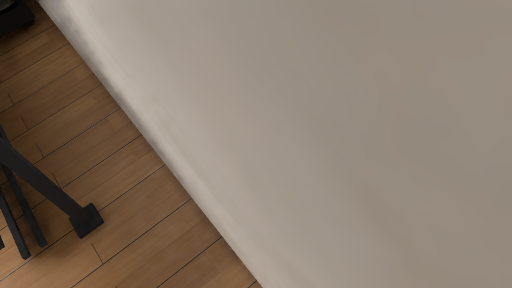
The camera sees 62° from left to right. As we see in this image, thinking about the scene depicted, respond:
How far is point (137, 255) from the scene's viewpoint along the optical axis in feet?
5.910

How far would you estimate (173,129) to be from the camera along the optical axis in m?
0.866

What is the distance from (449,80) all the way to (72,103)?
8.118 feet

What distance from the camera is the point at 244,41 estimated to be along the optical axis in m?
0.260

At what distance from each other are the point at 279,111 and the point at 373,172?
3.35 inches

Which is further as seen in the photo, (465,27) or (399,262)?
(399,262)

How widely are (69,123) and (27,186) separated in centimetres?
38.9

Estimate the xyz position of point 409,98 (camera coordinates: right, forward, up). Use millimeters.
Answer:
(58, 160, 17)

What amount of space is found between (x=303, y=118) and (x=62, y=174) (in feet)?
6.859

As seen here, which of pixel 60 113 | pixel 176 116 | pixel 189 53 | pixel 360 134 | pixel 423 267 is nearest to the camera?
pixel 360 134

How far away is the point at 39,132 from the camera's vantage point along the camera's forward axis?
2273mm

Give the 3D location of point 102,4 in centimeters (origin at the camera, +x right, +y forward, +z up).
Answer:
(-22.9, 63.4, 20.8)

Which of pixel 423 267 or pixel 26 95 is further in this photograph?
pixel 26 95

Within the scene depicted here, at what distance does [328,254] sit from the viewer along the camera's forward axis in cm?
41.9

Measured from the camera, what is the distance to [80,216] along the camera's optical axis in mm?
1841

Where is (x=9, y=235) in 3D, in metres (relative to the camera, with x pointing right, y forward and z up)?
(-1.129, 1.951, -0.419)

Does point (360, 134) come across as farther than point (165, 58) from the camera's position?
No

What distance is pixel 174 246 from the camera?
179.8 cm

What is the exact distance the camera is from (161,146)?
1.493m

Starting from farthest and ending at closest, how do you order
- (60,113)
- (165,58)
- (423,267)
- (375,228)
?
(60,113), (165,58), (375,228), (423,267)

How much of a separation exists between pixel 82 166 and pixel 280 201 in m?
1.875

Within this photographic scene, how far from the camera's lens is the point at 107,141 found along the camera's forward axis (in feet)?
7.113

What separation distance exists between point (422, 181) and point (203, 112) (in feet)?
1.133
